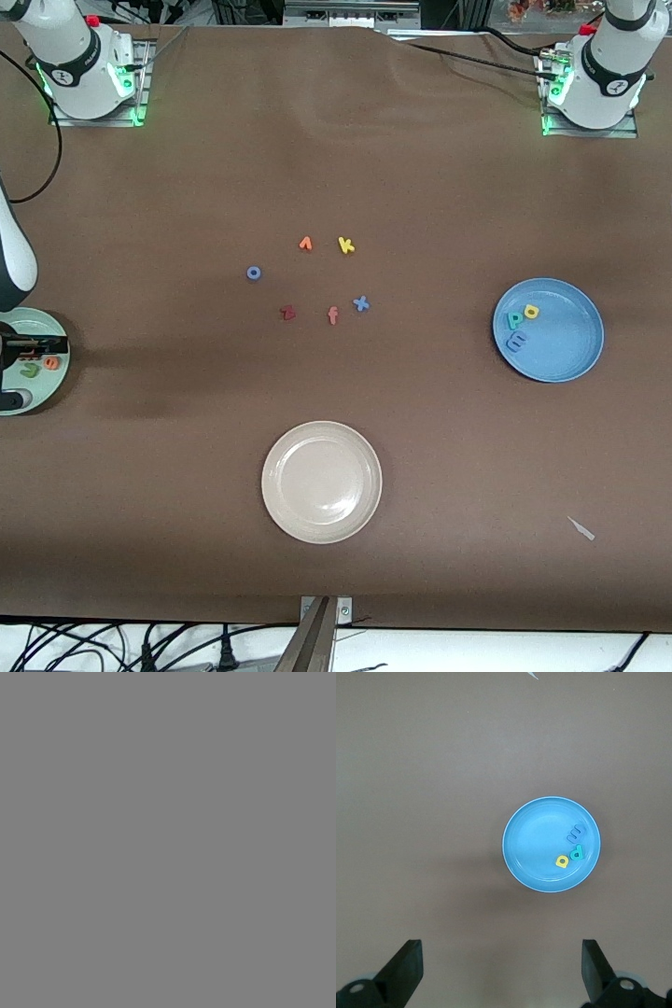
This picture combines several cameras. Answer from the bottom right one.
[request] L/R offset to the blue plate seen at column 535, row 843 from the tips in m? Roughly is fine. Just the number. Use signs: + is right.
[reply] +0.04
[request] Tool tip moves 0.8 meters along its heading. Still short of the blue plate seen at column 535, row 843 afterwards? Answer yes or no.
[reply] No.
